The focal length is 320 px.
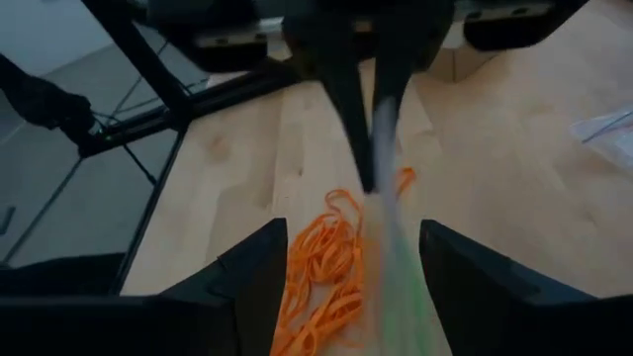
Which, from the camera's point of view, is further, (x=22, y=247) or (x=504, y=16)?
(x=22, y=247)

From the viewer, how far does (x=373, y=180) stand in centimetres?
13.8

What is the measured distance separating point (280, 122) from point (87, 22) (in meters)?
4.667

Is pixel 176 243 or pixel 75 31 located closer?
pixel 176 243

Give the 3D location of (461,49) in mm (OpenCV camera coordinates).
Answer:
(184, -167, 410)

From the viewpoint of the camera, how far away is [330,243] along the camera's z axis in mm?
326

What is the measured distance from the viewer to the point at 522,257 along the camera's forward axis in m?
0.262

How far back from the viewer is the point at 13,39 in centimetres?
370.1

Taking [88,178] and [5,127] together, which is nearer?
[88,178]

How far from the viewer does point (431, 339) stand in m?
0.245

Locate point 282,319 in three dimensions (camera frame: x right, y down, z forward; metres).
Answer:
(-0.033, 0.130, 0.295)

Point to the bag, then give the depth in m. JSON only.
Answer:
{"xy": [390, 246], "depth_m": 0.312}

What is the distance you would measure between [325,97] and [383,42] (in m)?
0.406

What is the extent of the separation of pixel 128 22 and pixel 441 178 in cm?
53.9

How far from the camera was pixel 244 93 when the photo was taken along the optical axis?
61.5 centimetres

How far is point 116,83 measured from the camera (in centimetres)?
341.5

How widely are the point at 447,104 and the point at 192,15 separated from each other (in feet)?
1.182

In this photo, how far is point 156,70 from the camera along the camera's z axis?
57.4 cm
